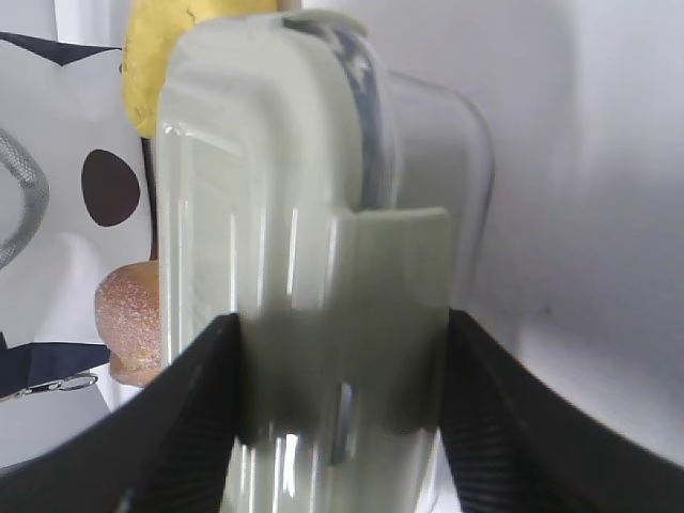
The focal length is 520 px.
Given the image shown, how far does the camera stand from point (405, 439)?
10.5cm

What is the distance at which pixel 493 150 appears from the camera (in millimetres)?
127

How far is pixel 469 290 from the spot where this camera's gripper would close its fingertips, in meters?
0.04

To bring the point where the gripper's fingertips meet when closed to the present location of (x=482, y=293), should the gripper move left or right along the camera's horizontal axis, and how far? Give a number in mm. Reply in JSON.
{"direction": "right", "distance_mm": 36}

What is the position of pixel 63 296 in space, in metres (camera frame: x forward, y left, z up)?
(0.356, 0.189, -0.040)

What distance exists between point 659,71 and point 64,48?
0.43m

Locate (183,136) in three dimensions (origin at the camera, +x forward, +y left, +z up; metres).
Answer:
(0.131, 0.040, 0.025)

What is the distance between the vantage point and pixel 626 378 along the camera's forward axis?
104 mm

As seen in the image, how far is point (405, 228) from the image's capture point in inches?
3.50

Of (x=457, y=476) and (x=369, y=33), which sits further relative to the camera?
(x=369, y=33)

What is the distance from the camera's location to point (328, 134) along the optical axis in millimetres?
86

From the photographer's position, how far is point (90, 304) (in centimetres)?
36.9

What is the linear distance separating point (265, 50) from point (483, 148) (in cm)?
5.7

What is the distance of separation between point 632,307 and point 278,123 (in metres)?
0.08

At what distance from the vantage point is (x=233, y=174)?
0.11 metres

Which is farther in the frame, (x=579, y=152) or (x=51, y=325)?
(x=51, y=325)

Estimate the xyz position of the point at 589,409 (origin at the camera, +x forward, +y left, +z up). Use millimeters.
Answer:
(112, -52, -37)

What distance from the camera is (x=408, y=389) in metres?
0.10

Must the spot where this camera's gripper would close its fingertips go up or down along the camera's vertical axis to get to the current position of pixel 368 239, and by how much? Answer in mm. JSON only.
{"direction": "up", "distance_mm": 25}

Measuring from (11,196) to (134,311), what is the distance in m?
0.13

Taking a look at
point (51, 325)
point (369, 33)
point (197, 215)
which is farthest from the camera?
point (51, 325)

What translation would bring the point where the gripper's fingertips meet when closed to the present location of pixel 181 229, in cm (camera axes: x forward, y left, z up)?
(2.3, 4.3, 2.8)

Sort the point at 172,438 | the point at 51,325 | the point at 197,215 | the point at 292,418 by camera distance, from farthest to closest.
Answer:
the point at 51,325
the point at 197,215
the point at 292,418
the point at 172,438

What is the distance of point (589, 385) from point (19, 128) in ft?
1.15

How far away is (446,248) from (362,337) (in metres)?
0.02

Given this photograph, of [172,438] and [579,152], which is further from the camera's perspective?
[579,152]

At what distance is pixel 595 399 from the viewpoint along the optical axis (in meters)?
0.11
